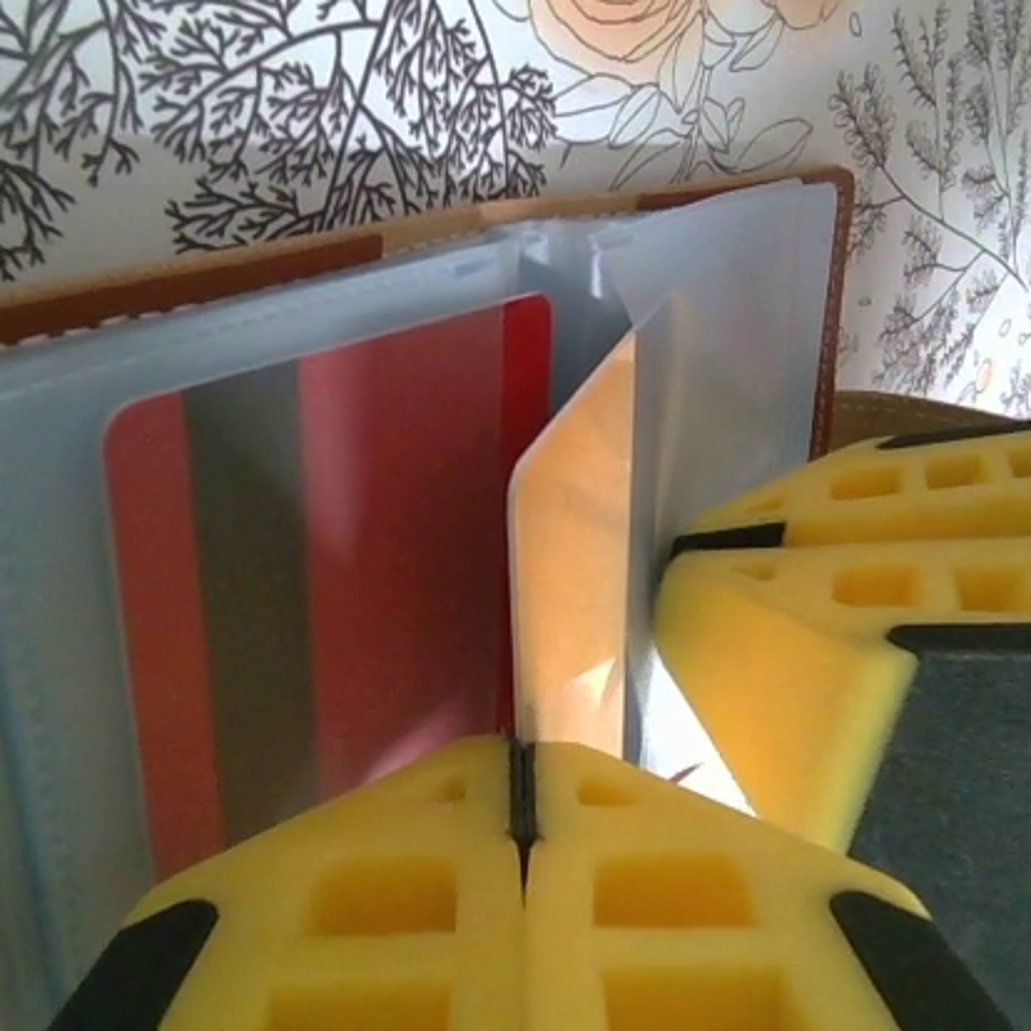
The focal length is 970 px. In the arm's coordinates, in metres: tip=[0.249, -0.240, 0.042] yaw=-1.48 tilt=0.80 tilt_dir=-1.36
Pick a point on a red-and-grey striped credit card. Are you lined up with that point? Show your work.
Red-and-grey striped credit card: at (322, 559)
Spot straight below the gripper: (422, 724)
Gap right in the picture ≈ -0.011 m
Gap up in the picture ≈ 0.025 m
Picture right, in the arm's axes = (cos(yaw), sin(yaw)) = (cos(-1.48), sin(-1.48)) = (0.091, -0.996)
Picture up, in the arm's axes = (-sin(yaw), cos(yaw)) = (0.996, 0.091)
Move = gap right × picture right + gap up × picture up = -0.011 × (0.091, -0.996) + 0.025 × (0.996, 0.091) = (0.024, 0.013) m
Goal = tip + move = (0.249, -0.240) + (0.024, 0.013) = (0.273, -0.227) m
Distance to move = √(0.024² + 0.013²) = 0.027 m
Lined up (within 0.02 m)? 0.027 ≥ 0.02, so no
